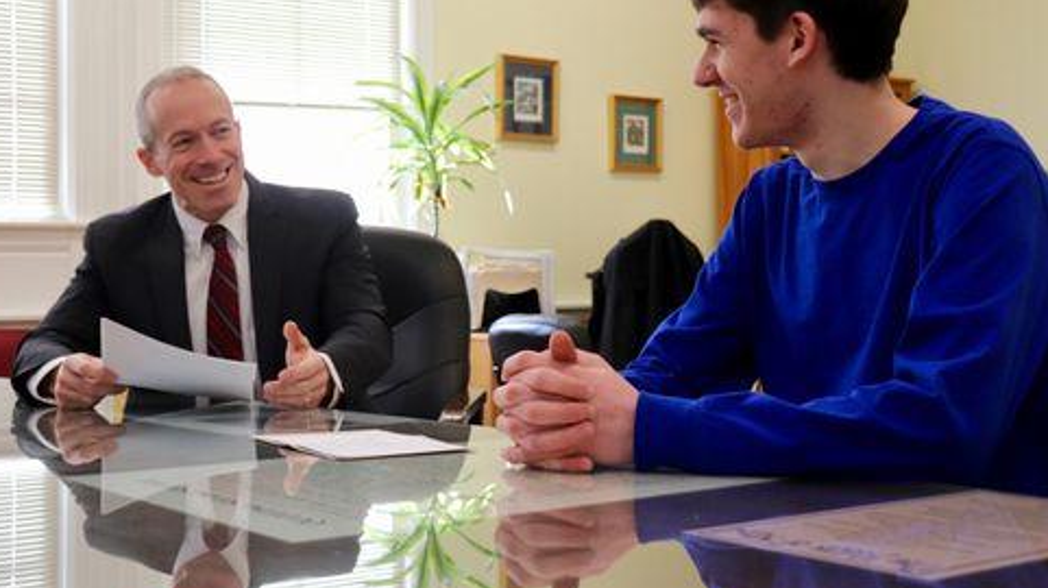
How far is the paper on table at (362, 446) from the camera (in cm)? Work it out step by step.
Edge pixels: (267, 444), (466, 445)
Real size ≈ 23.6 cm
Apparent size = √((466 − 267)² + (445 − 444)²) = 199 px
Focal length ≈ 1290 px
Depth = focal length × real size ÷ apparent size = 1290 × 23.6 ÷ 199 = 153.0 cm
